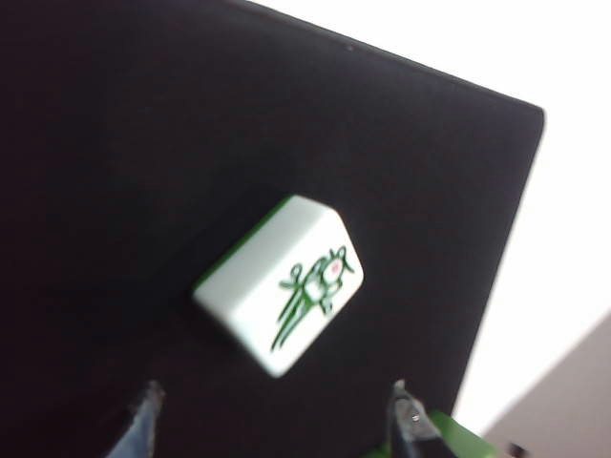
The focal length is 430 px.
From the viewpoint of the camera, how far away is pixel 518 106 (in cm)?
23.7

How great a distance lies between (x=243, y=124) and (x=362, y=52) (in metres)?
0.052

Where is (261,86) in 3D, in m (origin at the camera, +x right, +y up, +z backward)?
(-0.014, 0.040, -0.120)

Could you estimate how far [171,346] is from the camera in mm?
125

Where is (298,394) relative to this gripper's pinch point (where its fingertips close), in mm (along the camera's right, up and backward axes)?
(3, -29, -82)

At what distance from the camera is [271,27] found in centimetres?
11.7

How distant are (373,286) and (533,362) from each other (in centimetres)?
35.8

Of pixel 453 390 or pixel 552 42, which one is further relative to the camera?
pixel 453 390

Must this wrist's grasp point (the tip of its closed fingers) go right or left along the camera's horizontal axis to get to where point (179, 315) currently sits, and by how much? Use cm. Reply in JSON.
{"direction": "left", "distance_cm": 2.9}

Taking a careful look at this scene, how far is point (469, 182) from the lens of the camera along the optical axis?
225 millimetres

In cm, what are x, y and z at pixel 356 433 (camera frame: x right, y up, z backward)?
(2.2, -10.5, -22.3)

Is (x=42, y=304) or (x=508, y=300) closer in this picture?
(x=42, y=304)

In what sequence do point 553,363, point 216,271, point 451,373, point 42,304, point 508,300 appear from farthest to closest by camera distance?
point 553,363, point 508,300, point 451,373, point 216,271, point 42,304

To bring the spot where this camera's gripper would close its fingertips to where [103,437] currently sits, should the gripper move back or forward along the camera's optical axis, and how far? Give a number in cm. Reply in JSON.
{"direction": "back", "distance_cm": 1.7}

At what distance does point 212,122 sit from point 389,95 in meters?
0.075

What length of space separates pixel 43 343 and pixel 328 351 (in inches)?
4.33

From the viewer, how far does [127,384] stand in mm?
119

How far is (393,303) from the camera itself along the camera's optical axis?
20.8 cm

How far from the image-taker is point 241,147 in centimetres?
12.1

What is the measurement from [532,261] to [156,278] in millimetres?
321

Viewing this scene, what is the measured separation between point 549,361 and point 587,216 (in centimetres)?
19.1

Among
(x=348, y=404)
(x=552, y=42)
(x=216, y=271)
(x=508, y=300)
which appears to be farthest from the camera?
(x=508, y=300)

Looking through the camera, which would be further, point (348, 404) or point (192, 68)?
point (348, 404)

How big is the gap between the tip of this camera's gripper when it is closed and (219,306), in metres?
0.030

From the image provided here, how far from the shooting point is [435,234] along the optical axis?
0.710 feet

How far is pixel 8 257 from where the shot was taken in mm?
90

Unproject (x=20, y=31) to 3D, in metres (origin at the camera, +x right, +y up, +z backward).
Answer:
(-0.054, 0.037, -0.080)
